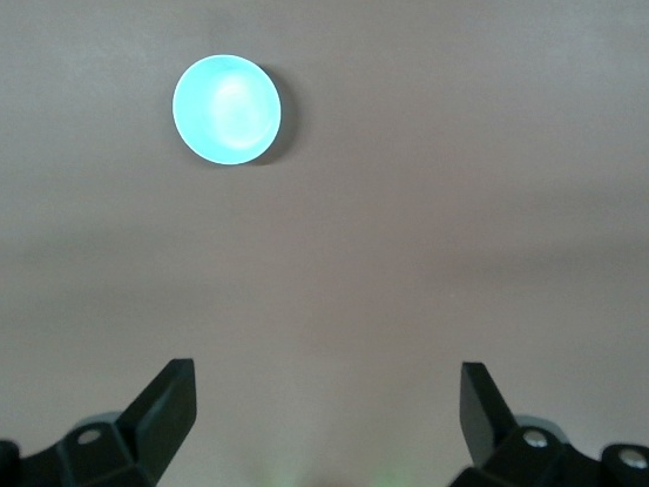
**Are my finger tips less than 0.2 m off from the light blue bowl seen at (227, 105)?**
no

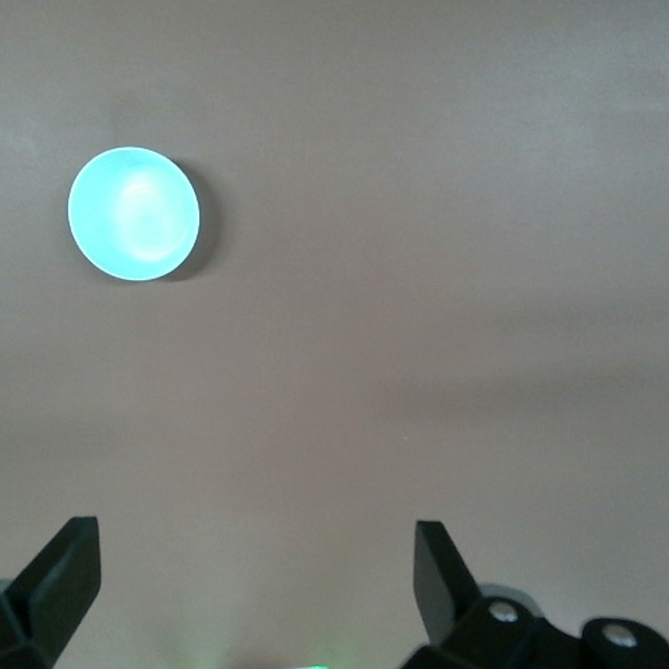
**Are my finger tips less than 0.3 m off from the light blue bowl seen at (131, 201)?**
no

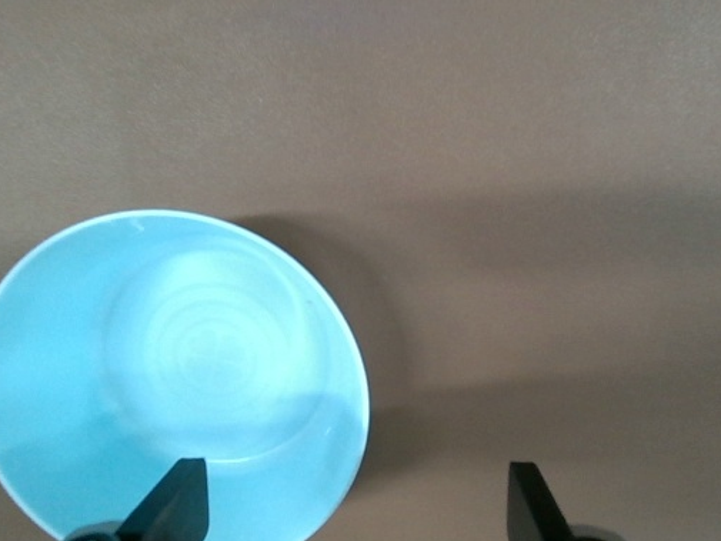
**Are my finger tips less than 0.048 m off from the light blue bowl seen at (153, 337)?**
no

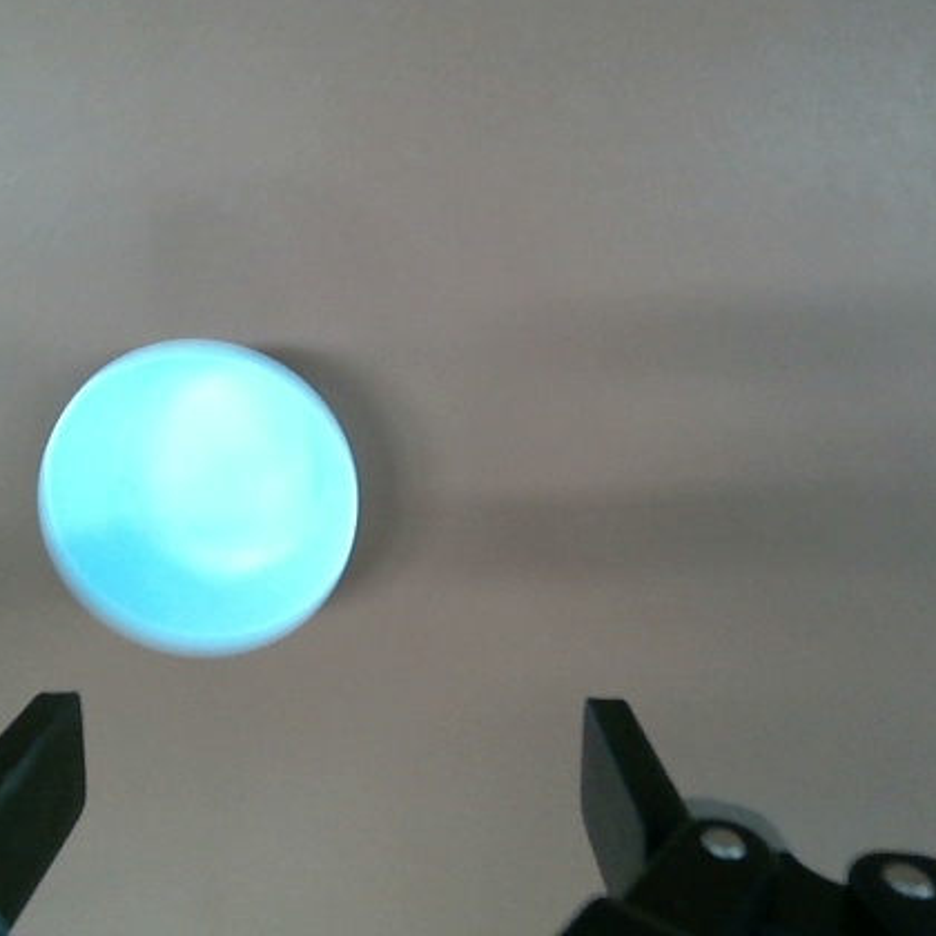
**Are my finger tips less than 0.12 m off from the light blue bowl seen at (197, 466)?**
no

